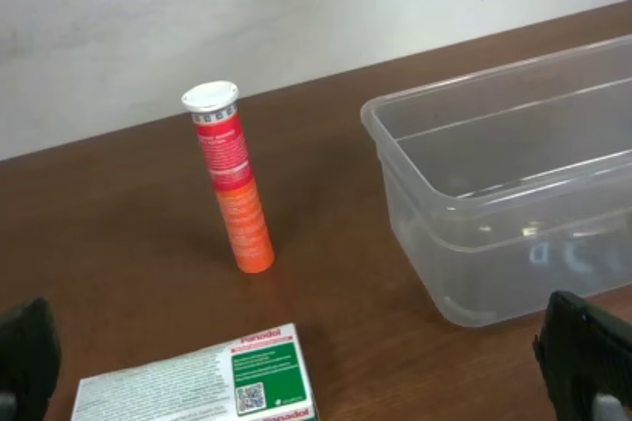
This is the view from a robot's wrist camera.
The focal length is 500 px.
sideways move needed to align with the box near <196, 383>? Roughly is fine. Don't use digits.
left five centimetres
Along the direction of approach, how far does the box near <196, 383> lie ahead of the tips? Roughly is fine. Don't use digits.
ten centimetres
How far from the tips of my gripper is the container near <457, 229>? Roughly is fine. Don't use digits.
seventeen centimetres
